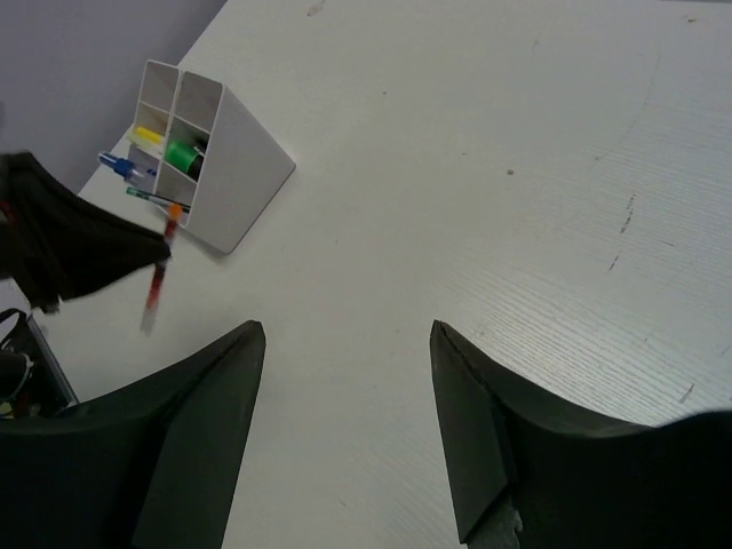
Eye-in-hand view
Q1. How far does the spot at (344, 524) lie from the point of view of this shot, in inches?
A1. Around 14.1 inches.

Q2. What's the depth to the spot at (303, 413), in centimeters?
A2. Around 41.5 centimeters.

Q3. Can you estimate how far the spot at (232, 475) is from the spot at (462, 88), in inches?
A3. Around 18.7 inches.

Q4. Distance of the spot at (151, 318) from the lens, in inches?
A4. Around 22.4 inches.

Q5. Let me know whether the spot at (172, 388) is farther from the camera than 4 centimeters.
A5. Yep.

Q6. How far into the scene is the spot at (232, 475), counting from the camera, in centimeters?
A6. Around 11.8 centimeters.

